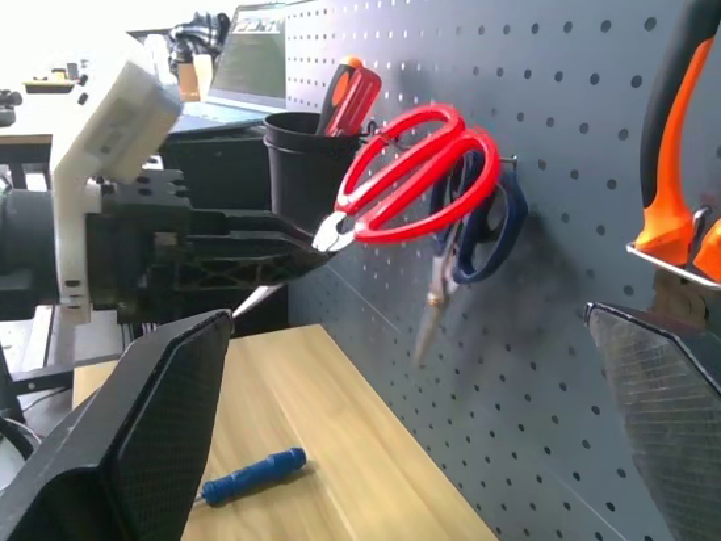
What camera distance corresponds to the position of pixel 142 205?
0.213 metres

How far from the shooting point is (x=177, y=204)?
223mm

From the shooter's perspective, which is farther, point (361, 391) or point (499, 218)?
point (361, 391)

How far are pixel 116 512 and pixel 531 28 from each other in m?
0.295

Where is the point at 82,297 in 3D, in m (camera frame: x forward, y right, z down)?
(0.208, -0.112, 0.011)

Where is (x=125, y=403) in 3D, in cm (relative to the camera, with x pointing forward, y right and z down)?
(6.8, -3.1, 1.8)

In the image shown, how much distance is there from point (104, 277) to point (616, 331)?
0.628 ft

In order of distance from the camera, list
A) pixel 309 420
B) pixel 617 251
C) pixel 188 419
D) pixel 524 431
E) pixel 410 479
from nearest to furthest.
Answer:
pixel 188 419 → pixel 617 251 → pixel 524 431 → pixel 410 479 → pixel 309 420

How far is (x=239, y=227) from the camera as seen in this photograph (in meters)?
0.258

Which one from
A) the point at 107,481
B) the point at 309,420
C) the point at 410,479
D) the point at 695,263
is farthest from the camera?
the point at 309,420

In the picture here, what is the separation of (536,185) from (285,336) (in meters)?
0.451

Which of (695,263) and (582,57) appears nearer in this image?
(695,263)

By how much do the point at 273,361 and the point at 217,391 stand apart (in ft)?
1.738

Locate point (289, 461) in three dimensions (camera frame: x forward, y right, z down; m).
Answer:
(0.433, -0.060, 0.161)

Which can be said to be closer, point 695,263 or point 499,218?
point 695,263

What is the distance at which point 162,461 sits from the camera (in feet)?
0.235

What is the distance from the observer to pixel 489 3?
1.003ft

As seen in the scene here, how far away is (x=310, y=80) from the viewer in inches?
23.84

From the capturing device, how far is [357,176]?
282 mm

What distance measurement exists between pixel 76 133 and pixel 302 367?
0.454m

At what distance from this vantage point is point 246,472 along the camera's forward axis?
1.375 feet

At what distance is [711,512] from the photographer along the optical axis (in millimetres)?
68

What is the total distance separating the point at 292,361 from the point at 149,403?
55.5 centimetres
